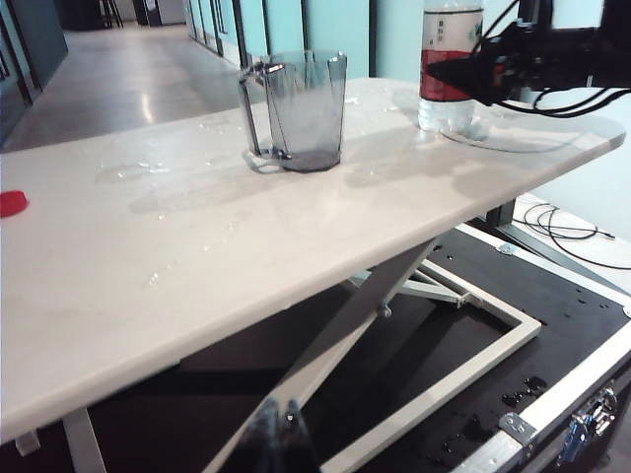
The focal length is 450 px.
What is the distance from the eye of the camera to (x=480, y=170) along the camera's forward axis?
428mm

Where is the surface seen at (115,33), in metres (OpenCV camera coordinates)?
(-2.978, -2.934, 6.440)

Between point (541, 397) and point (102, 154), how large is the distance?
623mm

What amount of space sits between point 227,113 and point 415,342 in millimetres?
443

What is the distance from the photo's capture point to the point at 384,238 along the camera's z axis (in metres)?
0.328

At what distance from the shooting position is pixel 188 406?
593 millimetres

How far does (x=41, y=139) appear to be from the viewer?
10.481 ft

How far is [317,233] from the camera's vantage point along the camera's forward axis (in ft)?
1.116

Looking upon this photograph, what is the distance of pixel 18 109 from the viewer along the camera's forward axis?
3588mm

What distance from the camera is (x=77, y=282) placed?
11.68 inches

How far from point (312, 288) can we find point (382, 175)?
0.178 metres

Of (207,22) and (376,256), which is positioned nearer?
(376,256)

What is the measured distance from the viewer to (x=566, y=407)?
1.857 ft

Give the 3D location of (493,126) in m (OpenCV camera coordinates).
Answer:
(0.206, -0.135, 0.545)

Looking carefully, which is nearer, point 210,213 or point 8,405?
point 8,405

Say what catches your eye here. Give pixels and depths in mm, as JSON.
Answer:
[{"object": "mug", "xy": [295, 108], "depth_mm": 412}]

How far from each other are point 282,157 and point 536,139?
0.283 m
